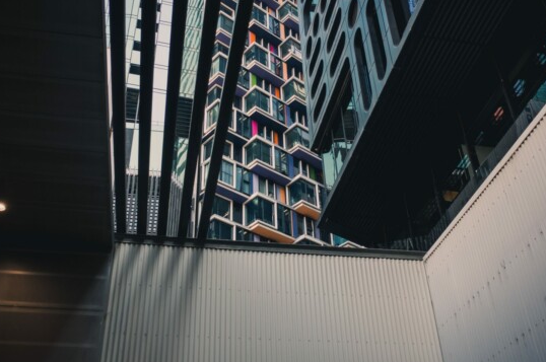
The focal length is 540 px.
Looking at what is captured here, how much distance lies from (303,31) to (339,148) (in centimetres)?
972

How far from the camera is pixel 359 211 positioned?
1912cm

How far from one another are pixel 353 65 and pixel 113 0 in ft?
41.1

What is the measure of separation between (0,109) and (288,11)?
52.5m

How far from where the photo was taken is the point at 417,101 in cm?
1452

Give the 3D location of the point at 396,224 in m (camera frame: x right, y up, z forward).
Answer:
(4.27, -1.50, 18.75)

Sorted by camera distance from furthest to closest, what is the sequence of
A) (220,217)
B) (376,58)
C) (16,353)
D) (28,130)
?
(220,217)
(376,58)
(16,353)
(28,130)

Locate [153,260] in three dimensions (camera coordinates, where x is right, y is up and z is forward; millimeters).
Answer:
(-2596, -1718, 11868)

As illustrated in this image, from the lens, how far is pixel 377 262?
12.8m

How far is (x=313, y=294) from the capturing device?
12.0 metres

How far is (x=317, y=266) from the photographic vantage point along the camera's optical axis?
40.7ft

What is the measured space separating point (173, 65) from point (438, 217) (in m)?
10.9

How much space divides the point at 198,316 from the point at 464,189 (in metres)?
7.15

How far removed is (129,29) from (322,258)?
6.81 meters

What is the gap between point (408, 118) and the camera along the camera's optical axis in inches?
591

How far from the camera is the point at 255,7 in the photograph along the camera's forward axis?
54419mm

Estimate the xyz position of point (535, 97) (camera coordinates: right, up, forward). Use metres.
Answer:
(5.64, 1.79, 11.51)

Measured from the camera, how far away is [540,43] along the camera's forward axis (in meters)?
11.8

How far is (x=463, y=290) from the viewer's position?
11.0 m

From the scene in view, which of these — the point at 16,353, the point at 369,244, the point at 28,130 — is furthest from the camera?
the point at 369,244

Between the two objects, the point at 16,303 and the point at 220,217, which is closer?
the point at 16,303

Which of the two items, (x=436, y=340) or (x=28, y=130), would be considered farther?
(x=436, y=340)

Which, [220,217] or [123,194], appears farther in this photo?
[220,217]
